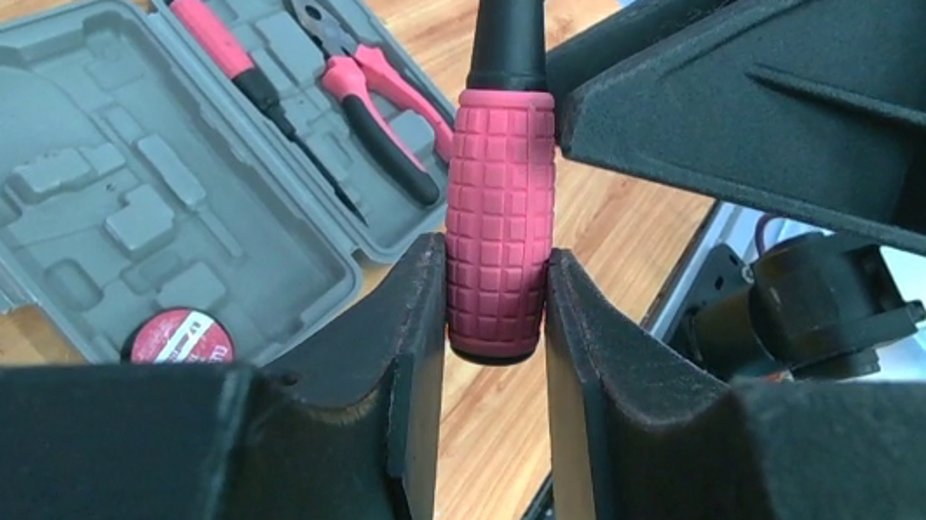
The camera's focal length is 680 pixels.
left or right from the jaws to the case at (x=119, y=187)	left
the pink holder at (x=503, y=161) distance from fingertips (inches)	1.2
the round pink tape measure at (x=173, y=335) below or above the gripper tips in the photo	below
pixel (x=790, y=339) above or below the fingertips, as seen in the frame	below
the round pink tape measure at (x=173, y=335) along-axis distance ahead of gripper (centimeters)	5.0
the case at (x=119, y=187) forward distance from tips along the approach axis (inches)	4.5
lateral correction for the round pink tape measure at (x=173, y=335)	left
